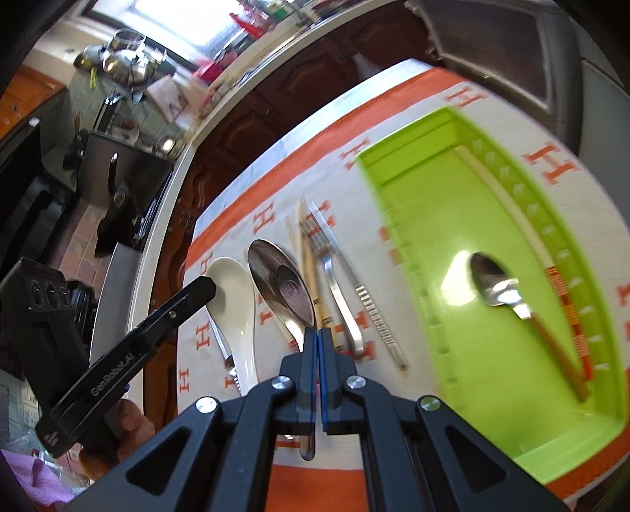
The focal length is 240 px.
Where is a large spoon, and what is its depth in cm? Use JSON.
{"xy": [278, 281], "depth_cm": 13.5}
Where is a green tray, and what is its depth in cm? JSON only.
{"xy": [497, 374], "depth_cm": 11.9}
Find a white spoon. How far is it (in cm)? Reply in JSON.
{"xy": [232, 308], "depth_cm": 17.2}
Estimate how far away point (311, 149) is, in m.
0.357
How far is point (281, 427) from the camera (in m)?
0.066
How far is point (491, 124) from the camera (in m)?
0.174
